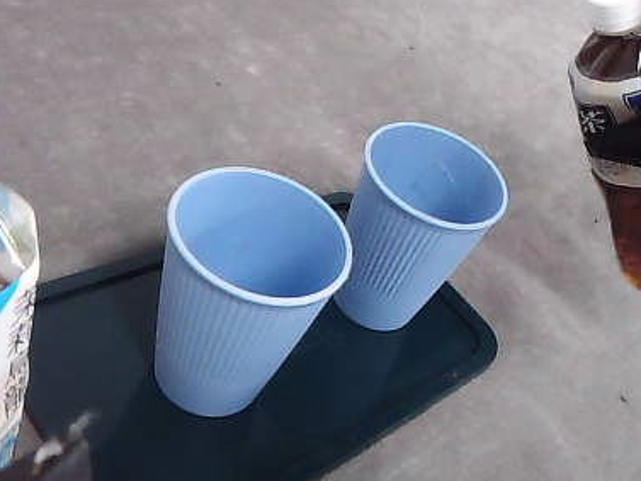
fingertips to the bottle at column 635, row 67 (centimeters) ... 34.7
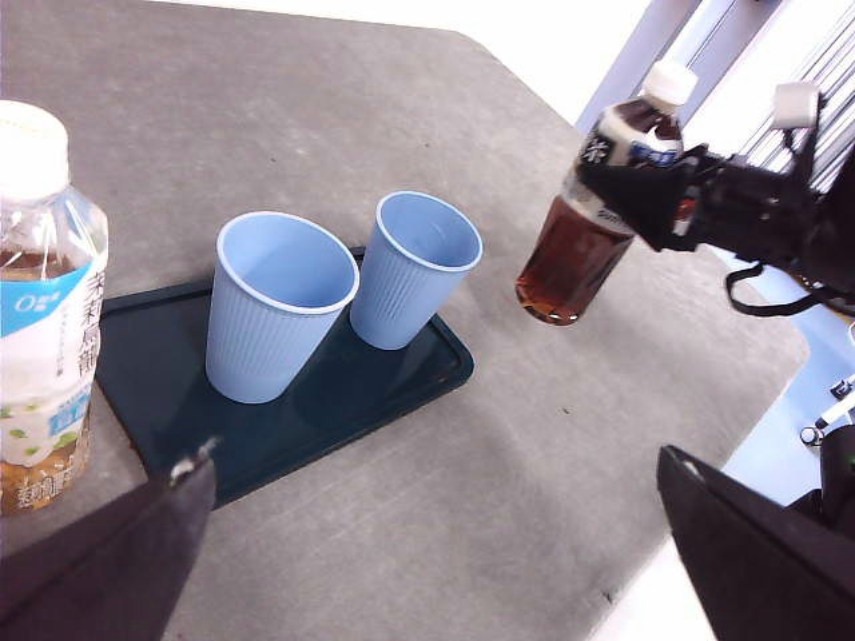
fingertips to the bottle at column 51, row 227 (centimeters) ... 17.2
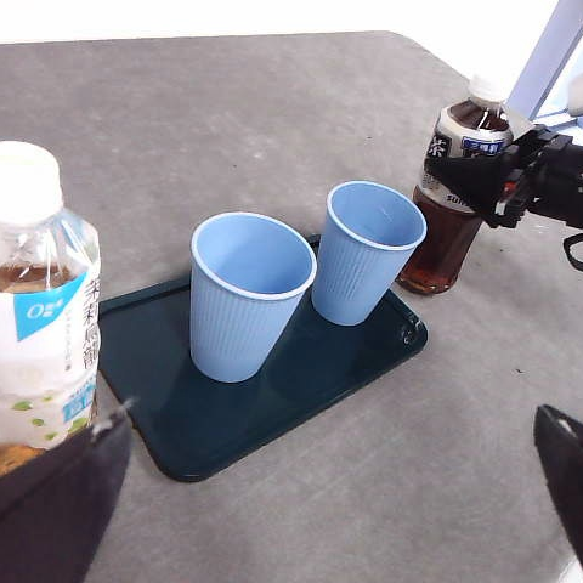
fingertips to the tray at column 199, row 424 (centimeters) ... 29.0
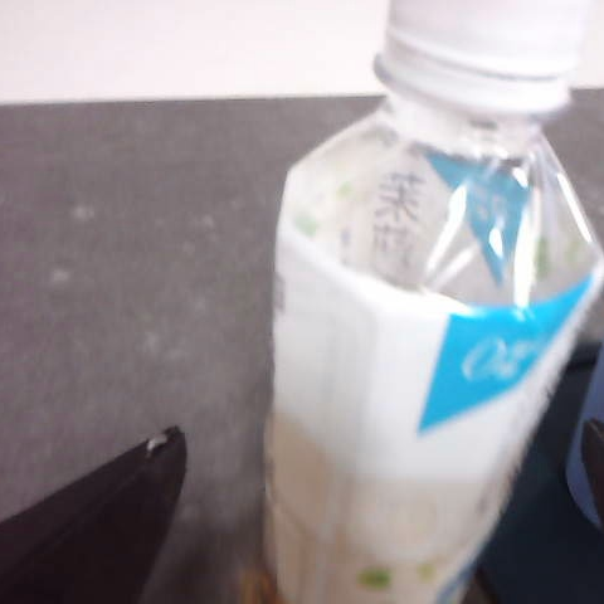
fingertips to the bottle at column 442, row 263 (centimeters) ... 4.6
